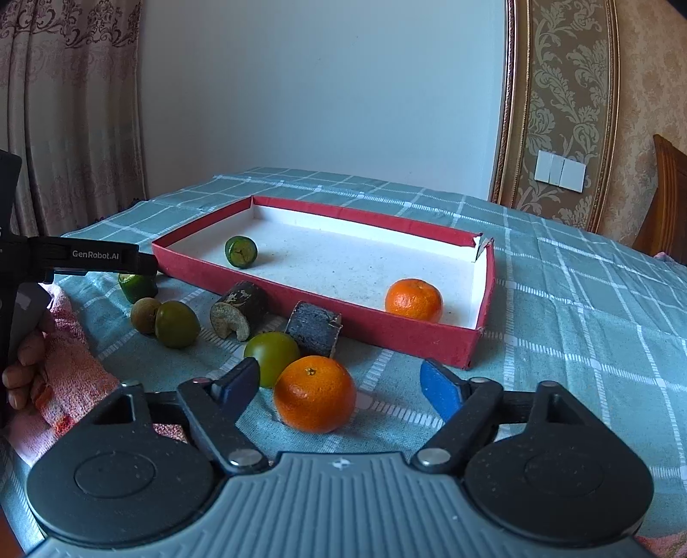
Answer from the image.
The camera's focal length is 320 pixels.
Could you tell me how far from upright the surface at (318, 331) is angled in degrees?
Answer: 56
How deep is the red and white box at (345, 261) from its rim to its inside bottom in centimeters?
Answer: 3.2
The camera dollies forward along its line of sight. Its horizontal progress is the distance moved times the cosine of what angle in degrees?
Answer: 30
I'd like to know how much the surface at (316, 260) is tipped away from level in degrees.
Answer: 1
